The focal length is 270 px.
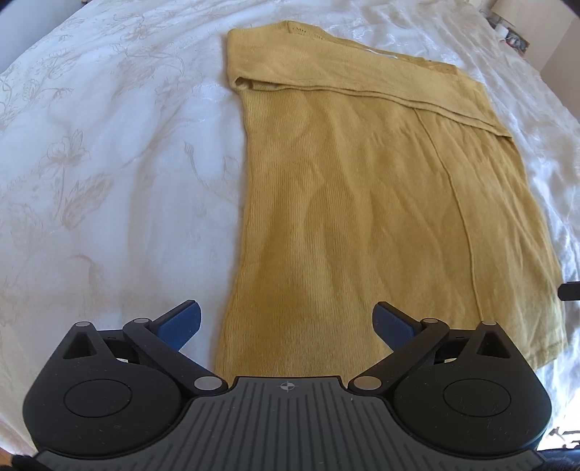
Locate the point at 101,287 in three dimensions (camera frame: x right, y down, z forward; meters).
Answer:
(-0.127, 0.031, 0.151)

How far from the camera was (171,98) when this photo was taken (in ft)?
0.756

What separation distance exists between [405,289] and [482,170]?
20.5cm

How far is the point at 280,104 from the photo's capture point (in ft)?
0.810

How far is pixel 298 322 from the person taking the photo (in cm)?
16.5

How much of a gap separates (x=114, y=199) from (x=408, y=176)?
257 millimetres

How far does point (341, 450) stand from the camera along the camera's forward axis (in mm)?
40

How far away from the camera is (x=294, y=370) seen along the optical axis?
0.152 m

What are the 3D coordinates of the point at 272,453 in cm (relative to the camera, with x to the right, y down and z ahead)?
(-0.3, 4.0, 4.0)

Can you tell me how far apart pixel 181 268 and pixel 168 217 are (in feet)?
0.134

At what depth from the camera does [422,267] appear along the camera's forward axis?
0.648 ft

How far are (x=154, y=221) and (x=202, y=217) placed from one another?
37mm

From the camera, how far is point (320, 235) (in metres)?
0.194

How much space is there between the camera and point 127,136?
0.208 metres

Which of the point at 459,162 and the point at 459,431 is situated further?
the point at 459,162

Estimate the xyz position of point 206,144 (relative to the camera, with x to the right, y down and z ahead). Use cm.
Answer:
(-6.9, -8.5, 21.5)

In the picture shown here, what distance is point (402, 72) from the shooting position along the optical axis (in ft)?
1.002

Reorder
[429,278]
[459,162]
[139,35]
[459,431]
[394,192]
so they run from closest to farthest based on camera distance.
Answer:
[459,431], [429,278], [394,192], [459,162], [139,35]

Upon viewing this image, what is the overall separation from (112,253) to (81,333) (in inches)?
4.29

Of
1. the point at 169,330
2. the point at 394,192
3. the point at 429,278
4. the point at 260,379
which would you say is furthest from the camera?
the point at 394,192

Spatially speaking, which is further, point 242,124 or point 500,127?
point 500,127

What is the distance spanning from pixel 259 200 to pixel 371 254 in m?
0.093

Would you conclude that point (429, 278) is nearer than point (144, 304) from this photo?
No
